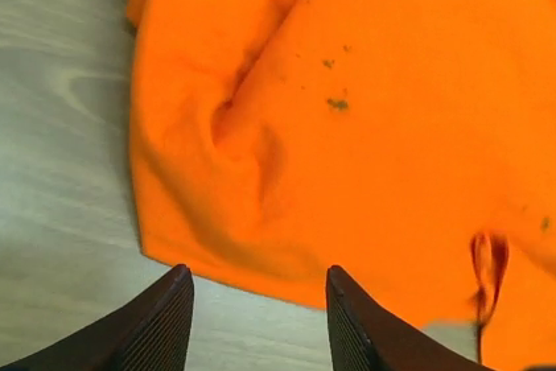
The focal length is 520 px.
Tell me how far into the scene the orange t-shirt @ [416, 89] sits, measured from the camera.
Depth: 315 mm.
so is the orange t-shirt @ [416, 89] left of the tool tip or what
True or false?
false
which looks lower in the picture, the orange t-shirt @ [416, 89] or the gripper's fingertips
The gripper's fingertips are lower in the picture.
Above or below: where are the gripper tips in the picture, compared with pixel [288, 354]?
The gripper tips appear above pixel [288, 354] in the picture.
